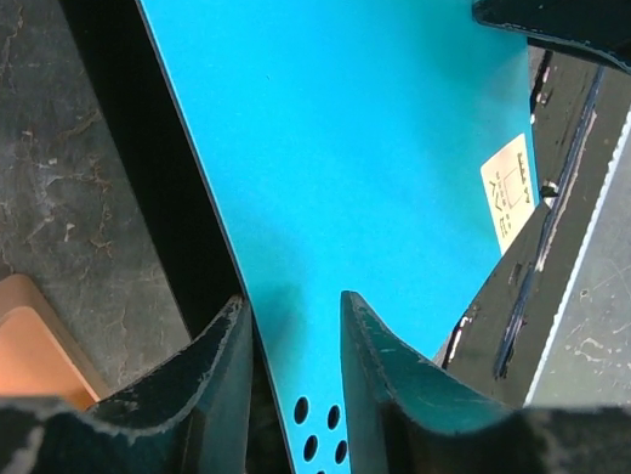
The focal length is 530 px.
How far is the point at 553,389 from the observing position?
505 mm

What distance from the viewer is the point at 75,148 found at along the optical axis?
0.24m

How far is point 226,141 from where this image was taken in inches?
5.52

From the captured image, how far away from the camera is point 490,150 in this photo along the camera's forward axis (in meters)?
0.32

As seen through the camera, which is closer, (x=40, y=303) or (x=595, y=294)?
(x=40, y=303)

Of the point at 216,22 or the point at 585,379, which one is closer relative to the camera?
the point at 216,22

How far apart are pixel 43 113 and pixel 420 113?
0.17 meters

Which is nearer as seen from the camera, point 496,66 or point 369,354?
point 369,354

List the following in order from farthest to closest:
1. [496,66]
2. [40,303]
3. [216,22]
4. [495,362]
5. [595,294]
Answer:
[595,294], [495,362], [496,66], [40,303], [216,22]

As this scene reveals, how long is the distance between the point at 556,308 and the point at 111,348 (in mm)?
376

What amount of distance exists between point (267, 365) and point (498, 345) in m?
0.34

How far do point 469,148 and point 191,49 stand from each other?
0.641 ft

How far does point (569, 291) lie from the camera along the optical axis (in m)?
0.47

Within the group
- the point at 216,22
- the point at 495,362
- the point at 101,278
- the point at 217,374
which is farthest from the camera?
the point at 495,362

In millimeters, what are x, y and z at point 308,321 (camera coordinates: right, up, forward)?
(-2, -27, 167)

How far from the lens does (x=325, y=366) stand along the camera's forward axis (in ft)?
0.57

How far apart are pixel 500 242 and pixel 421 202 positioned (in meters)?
0.11

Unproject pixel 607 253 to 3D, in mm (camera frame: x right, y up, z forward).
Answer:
(270, -15, 489)

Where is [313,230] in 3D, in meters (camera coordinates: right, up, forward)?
(-0.001, 0.002, 0.172)

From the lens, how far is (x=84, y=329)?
0.26 m

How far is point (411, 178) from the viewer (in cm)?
23.4

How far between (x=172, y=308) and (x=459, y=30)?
0.706ft

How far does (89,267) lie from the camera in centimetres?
25.7
